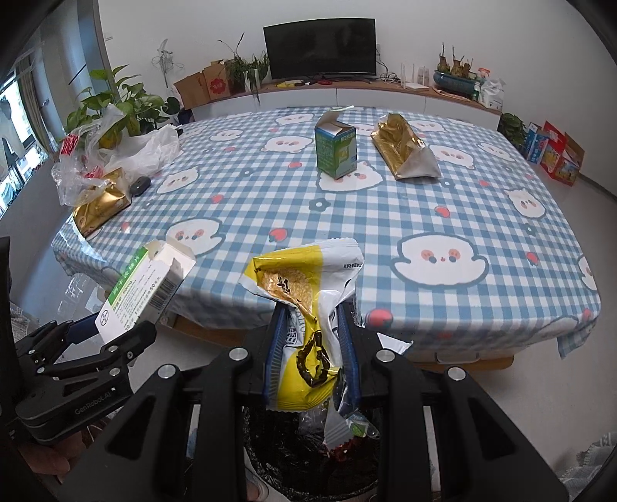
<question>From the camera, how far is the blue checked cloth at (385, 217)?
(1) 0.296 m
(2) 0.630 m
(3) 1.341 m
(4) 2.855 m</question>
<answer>(1)</answer>
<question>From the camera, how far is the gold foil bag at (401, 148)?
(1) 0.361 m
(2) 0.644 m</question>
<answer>(1)</answer>
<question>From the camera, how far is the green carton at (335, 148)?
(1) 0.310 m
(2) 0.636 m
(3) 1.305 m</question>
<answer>(1)</answer>
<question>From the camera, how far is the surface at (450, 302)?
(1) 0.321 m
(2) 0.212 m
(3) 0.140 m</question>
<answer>(2)</answer>
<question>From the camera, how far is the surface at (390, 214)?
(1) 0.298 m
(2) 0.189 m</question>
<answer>(1)</answer>
